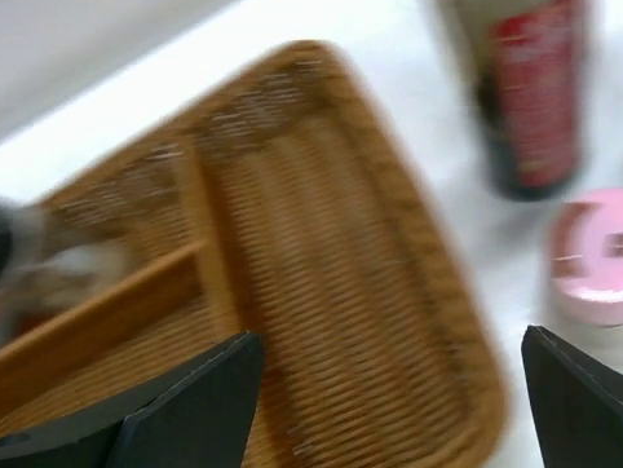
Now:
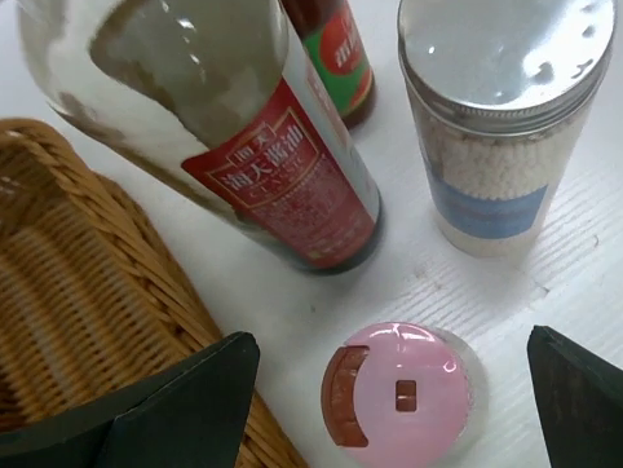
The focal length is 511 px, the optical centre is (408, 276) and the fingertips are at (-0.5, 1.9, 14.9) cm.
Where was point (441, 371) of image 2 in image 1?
out of view
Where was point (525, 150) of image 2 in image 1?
out of view
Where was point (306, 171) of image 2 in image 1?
[555, 71]
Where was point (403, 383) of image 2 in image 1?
out of view
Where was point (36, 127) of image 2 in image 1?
[324, 46]
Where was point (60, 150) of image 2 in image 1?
[339, 65]
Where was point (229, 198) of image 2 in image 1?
[497, 75]
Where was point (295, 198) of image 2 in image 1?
[538, 92]
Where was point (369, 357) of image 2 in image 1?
[603, 210]
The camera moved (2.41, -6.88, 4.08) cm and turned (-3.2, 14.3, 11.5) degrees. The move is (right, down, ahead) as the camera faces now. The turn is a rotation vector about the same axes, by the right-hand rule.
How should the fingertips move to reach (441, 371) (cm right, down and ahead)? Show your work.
In image 1: out of view, so can't triangulate
Depth by eye ≈ 15.7 cm
Right of the camera = (x − centre x) × depth / focal length = (441 − 408) × 15.7 / 511 = 1.0 cm
Down from the camera = (y − centre y) × depth / focal length = (371 − 276) × 15.7 / 511 = 2.9 cm
From the fingertips = (right, down, depth) − fingertips = (1.0, 2.9, 15.7) − (-0.5, 1.9, 14.9) = (1.5, 1.0, 0.8) cm
If I closed now, would that point be between the fingertips? maybe
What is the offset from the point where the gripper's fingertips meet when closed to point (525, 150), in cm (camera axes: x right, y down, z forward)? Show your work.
In image 1: out of view, so can't triangulate
Depth by eye ≈ 15.0 cm
Right of the camera = (x − centre x) × depth / focal length = (525 − 408) × 15.0 / 511 = 3.4 cm
Down from the camera = (y − centre y) × depth / focal length = (150 − 276) × 15.0 / 511 = -3.7 cm
From the fingertips = (right, down, depth) − fingertips = (3.4, -3.7, 15.0) − (-0.5, 1.9, 14.9) = (3.9, -5.6, 0.1) cm
If I closed now, would that point be between the fingertips? no
